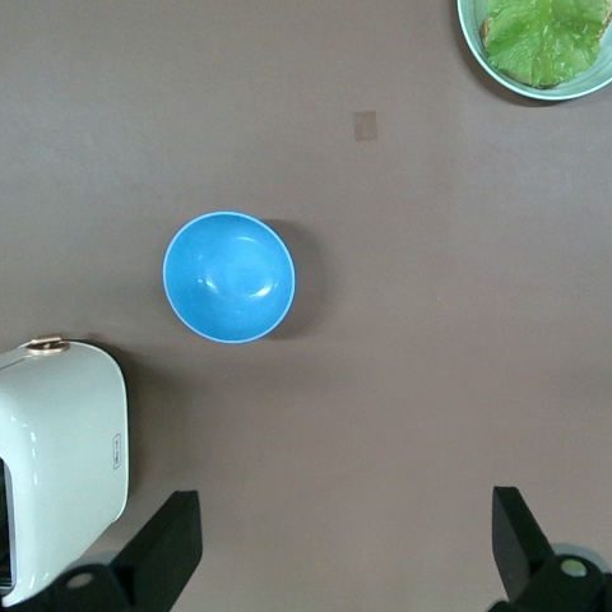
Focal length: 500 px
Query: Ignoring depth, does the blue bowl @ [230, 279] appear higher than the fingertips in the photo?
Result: Yes.
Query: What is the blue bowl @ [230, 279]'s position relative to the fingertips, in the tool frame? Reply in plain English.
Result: 157 mm to the left, 63 mm up and 391 mm forward, gripper frame.
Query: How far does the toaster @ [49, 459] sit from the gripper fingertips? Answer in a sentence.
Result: That's about 412 mm.
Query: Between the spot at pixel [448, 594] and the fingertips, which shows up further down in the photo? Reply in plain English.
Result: The spot at pixel [448, 594] is further down in the photo.
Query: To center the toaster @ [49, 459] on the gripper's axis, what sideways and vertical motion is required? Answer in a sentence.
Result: The in-plane displacement from the gripper axis to the toaster @ [49, 459] amounts to 292 mm to the left and 97 mm down.
